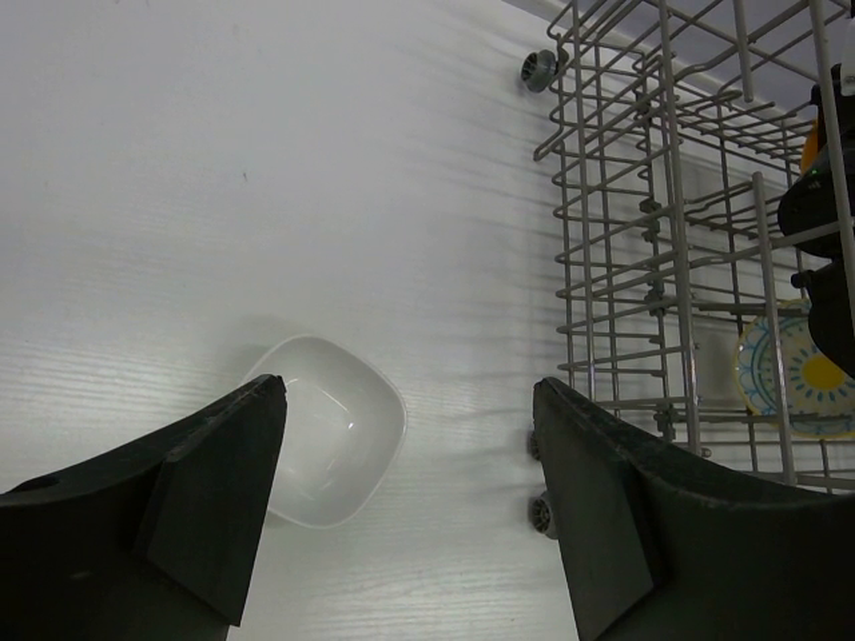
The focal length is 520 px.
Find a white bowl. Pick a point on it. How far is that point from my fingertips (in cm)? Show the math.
Where the fingertips would meet: pixel (410, 384), depth ≈ 14.9 cm
White bowl: pixel (345, 426), depth ≈ 35.4 cm
Forward = object depth - fingertip depth = 35.4 - 14.9 = 20.5 cm
Right of the fingertips ≈ -5.2 cm
Down from the fingertips ≈ 5.1 cm
Distance = √(forward² + right² + down²) = √(20.5² + (-5.2)² + 5.1²) = 21.8 cm
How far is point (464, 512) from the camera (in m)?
0.383
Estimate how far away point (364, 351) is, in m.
0.375
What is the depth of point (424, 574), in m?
0.362
